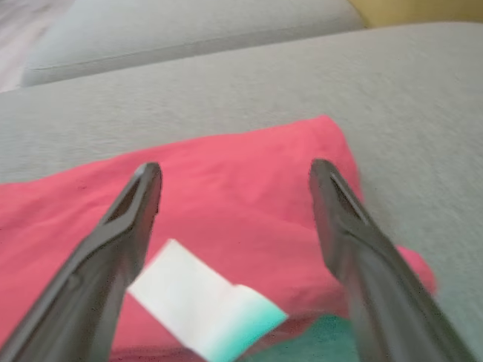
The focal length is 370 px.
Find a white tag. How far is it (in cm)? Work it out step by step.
Position in the image: (214, 312)
Opposite edges: (179, 340), (225, 279)
Size in pixels = sqrt((225 - 179)^2 + (340 - 279)^2) = 76 px
True size: about 2.6 cm
Depth = focal length * true size / size in pixels = 370 * 2.6 / 76 = 12.7 cm
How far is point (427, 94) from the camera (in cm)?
26.2
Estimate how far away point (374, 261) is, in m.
0.072
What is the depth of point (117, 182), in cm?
18.7
